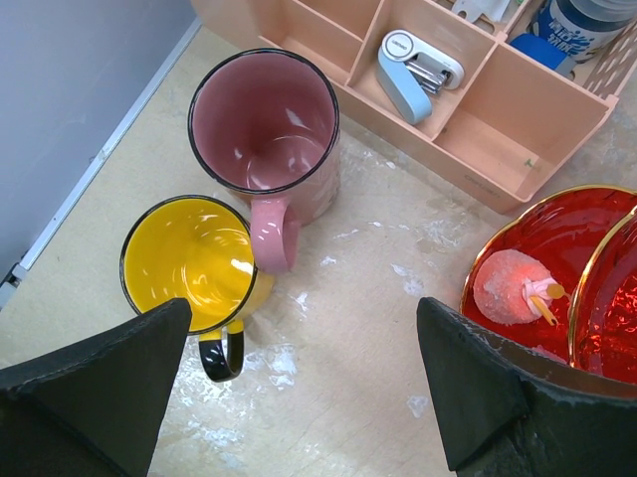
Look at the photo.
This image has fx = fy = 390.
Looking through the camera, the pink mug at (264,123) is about 29.2 cm away.
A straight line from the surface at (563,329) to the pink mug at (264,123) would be 26.8 cm long.
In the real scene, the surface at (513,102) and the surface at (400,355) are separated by 21.3 cm, point to point.
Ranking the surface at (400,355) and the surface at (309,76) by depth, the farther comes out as the surface at (400,355).
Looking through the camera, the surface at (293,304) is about 32.0 cm away.
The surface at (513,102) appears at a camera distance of 28.9 cm.
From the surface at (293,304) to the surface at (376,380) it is 9.0 cm.
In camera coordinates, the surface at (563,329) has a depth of 27.8 cm.
